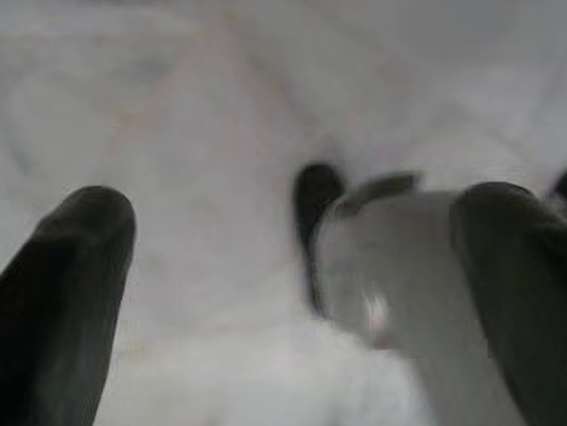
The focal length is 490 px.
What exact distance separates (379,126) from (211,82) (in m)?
0.206

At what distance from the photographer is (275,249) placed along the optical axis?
23.56 inches

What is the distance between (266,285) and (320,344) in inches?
3.89

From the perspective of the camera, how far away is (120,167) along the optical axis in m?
0.587

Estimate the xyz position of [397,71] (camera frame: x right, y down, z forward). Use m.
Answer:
(0.134, -0.167, 0.577)

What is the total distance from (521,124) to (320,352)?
1.197 feet

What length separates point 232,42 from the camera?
1.866 ft

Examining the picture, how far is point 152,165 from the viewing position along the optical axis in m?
0.587

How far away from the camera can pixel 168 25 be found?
0.567 meters

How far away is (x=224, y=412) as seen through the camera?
0.622 meters

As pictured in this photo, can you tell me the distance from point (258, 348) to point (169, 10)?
0.422 meters

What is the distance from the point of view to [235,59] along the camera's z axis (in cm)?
57.1

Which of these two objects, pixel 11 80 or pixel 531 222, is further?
pixel 11 80

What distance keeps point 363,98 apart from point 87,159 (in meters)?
0.341

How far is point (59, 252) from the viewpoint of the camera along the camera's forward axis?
7.0 cm

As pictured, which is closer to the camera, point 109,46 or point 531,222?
point 531,222

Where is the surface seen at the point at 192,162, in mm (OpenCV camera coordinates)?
(-109, -61, 586)

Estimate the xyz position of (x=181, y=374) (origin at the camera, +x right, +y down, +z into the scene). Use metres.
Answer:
(-0.126, 0.200, 0.616)

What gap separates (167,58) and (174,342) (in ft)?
1.133

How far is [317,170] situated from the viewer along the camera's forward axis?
585mm
